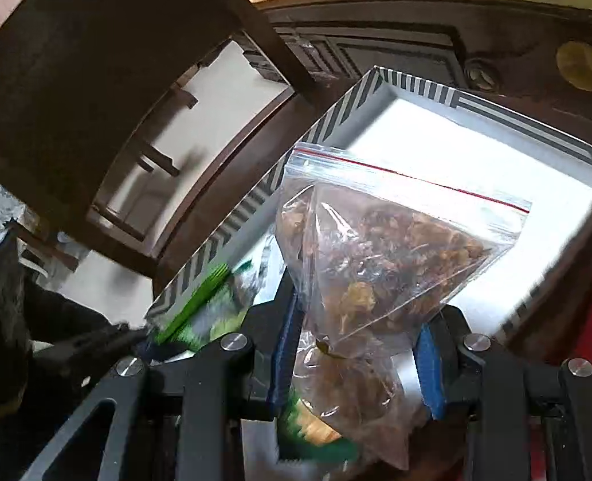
which one is more distant the spot at pixel (520,160) or the spot at pixel (267,277)
Reply in plain English. That would be the spot at pixel (267,277).
Estimate, in the real 3D scene, the distance from the spot at pixel (379,407) to the spot at pixel (520,160). Reply in plain English. Estimated: 18.3 cm.
I need to know: is the spot at pixel (305,474) over 30 cm from the camera? Write 1 for yes and 0 for no. 0
Where along the depth axis is the spot at pixel (548,302), counting from the camera? Reply in plain English. Roughly 15.2 cm from the viewpoint.
